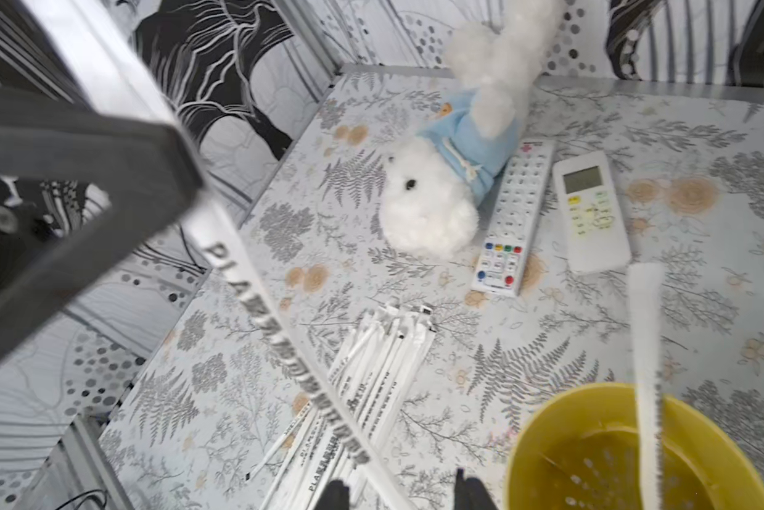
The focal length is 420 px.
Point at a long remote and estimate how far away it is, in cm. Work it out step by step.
Position in the image: (525, 173)
Edge pixels: (494, 292), (534, 138)
Size in pixels = √((534 - 494)² + (292 - 138)²) = 159 px
Actual size ≈ 17.7 cm
Distance from the camera = focal length · actual size / size in pixels = 420 · 17.7 / 159 = 46.8 cm
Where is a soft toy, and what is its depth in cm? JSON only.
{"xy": [443, 167], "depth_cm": 42.9}
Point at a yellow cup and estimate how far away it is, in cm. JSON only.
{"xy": [587, 409], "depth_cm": 25.1}
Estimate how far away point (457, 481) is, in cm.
9.3
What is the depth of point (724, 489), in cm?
23.5
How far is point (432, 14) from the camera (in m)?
0.59
